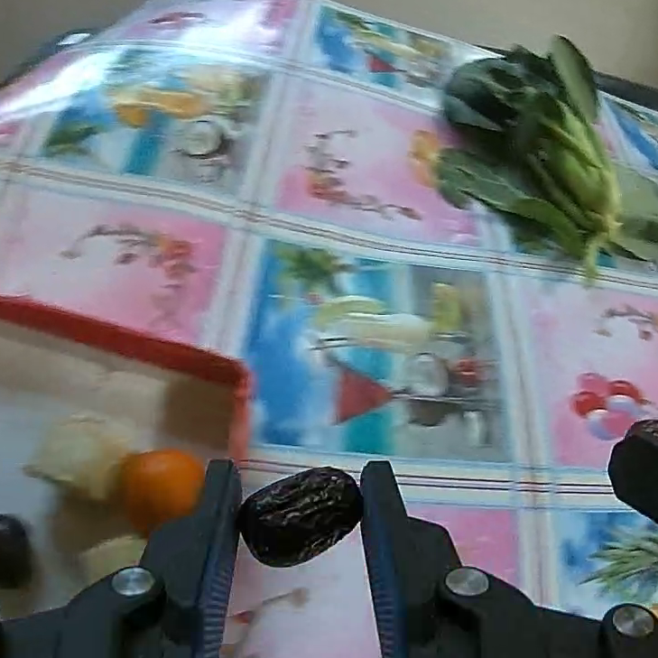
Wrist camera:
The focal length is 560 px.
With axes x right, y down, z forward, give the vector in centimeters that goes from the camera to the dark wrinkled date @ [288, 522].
(-0.2, 3.8, 10.6)
